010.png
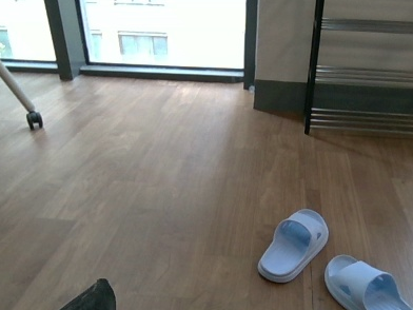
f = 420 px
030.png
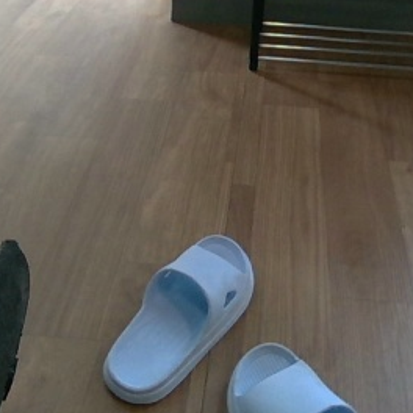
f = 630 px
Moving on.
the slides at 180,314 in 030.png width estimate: 97 mm
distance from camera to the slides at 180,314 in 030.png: 675 mm
